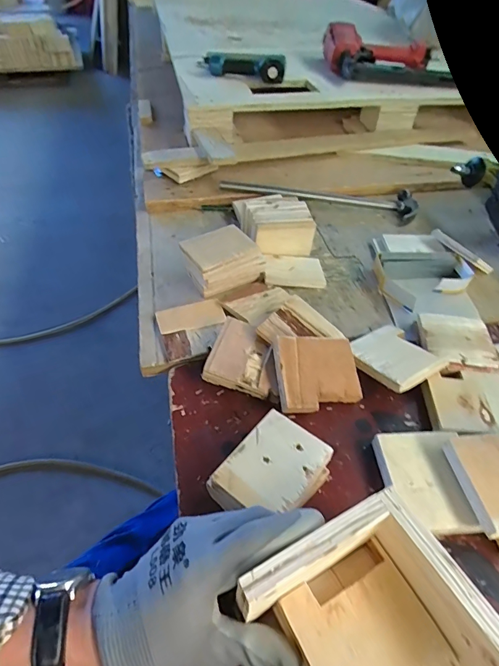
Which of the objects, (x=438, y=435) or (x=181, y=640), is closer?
(x=181, y=640)

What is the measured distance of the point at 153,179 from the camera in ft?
2.506

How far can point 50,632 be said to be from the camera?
0.251 meters

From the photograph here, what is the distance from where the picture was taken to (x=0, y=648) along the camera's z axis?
0.239 m

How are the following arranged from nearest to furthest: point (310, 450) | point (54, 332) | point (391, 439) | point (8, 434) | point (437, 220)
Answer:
1. point (310, 450)
2. point (391, 439)
3. point (437, 220)
4. point (8, 434)
5. point (54, 332)

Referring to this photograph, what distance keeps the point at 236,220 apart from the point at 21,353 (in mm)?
901

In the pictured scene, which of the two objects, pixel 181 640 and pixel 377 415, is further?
pixel 377 415

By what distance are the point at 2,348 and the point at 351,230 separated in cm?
110.7

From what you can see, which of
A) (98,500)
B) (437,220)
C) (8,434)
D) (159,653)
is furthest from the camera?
(8,434)

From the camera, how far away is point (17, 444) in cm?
106.2

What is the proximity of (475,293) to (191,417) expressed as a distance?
45.2 cm

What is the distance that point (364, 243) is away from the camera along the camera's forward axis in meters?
0.664

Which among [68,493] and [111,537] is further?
[68,493]

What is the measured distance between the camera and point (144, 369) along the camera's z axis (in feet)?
1.556

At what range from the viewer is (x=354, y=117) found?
96.0 centimetres

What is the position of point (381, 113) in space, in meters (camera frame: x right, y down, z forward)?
(0.286, -0.474, 0.852)

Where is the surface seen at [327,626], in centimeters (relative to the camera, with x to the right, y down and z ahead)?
(5.1, 19.2, 25.9)

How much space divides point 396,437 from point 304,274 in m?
0.278

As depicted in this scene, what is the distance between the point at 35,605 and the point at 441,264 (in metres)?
0.612

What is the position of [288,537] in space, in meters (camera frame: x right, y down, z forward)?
(0.026, 0.135, 0.259)

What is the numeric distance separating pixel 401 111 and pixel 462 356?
64.2 cm

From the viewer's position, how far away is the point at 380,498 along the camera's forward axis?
0.278 m

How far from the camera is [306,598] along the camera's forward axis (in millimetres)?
269
